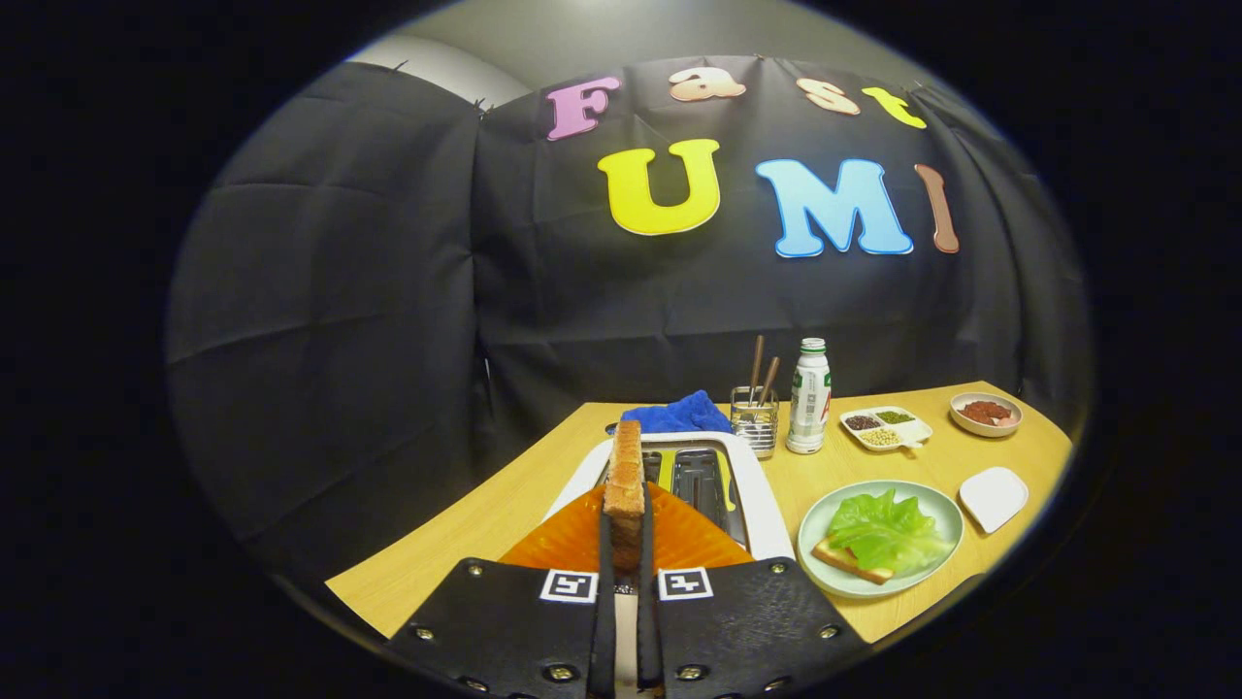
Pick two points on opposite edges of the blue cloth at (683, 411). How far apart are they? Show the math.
True size ≈ 16.1 cm
Endpoints: (623, 412), (720, 411)
Apparent size = √((720 - 623)² + (412 - 411)²) = 97 px
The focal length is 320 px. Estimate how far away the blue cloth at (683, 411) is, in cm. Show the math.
Depth = focal length · true size / apparent size = 320 · 16.1 / 97 = 53.1 cm
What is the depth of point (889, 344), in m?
0.58
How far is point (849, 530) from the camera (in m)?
0.21
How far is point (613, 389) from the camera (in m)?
0.81
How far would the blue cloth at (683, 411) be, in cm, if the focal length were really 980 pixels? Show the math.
Depth = focal length · true size / apparent size = 980 · 16.1 / 97 = 162.7 cm
